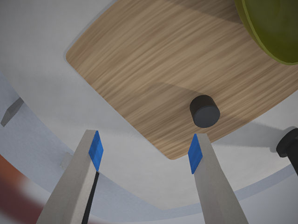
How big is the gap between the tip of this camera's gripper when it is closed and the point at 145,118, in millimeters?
124

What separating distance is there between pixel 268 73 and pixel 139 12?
20.2 cm

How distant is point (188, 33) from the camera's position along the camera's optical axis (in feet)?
0.490

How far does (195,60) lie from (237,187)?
465mm

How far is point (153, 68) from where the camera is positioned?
17.8 cm

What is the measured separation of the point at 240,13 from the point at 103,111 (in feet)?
0.716

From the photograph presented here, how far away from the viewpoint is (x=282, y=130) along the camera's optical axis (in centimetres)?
24.0

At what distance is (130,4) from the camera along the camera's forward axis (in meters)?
0.132

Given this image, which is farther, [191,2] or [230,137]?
[230,137]

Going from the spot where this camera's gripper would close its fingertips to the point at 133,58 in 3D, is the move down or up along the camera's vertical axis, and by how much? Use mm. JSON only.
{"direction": "up", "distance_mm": 86}

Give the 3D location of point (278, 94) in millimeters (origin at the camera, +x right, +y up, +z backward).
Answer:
(225, 30, -187)

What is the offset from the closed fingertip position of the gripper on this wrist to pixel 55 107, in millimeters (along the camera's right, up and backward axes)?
(-160, 30, -119)

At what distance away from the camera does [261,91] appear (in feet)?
0.611

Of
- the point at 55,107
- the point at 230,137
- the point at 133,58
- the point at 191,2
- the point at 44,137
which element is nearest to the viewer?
the point at 191,2

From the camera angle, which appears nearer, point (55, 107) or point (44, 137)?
point (55, 107)

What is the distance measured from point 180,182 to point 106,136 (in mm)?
231

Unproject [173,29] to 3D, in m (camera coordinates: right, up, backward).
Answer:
(0.028, 0.093, -0.148)

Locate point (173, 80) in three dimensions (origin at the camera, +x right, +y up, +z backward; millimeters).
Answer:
(32, 40, -186)

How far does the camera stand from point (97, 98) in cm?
20.8

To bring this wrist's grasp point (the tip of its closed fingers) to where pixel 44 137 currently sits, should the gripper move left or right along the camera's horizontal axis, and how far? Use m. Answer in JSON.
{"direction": "left", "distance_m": 1.462}

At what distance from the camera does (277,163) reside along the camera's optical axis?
0.325m

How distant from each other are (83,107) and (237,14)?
254 mm

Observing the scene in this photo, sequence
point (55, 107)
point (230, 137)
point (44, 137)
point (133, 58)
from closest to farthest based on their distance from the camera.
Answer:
point (133, 58), point (55, 107), point (230, 137), point (44, 137)

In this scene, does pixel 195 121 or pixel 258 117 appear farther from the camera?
pixel 258 117

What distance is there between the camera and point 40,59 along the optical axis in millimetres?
169

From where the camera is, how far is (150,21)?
0.144 metres

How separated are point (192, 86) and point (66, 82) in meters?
0.181
